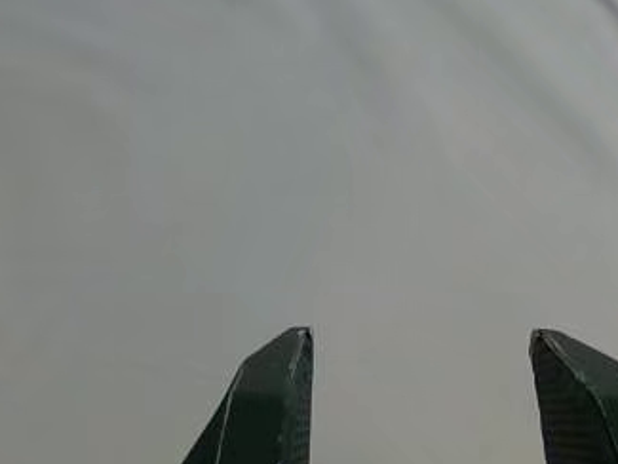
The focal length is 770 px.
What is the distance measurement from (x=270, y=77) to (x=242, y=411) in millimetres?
406

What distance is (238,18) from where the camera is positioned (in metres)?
0.507

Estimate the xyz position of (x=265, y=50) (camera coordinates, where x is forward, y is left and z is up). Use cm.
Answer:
(48.8, 2.6, 11.2)

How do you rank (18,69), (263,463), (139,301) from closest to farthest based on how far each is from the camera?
1. (263,463)
2. (139,301)
3. (18,69)

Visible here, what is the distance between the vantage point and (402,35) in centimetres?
50.4

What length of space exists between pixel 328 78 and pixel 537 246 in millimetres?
163

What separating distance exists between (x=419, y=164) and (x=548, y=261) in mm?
90

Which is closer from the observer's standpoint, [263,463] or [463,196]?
[263,463]

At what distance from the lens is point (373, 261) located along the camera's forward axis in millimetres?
396

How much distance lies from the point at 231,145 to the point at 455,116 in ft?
0.440

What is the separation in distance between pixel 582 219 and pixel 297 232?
0.158 meters

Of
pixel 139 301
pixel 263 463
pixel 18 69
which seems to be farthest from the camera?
pixel 18 69

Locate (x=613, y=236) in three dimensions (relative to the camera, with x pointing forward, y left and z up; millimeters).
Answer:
(417, -167, -3)

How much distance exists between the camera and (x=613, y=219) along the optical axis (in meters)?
0.424

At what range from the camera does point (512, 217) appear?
1.376ft

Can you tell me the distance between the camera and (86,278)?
0.385m

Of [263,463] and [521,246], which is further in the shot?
[521,246]

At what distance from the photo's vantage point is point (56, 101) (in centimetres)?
45.7

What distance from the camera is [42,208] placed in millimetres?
411

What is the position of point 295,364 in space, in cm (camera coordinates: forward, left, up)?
(9.6, 0.2, -1.6)

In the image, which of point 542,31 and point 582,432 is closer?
point 582,432

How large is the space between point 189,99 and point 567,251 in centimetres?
23.1

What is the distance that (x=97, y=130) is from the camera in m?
0.444
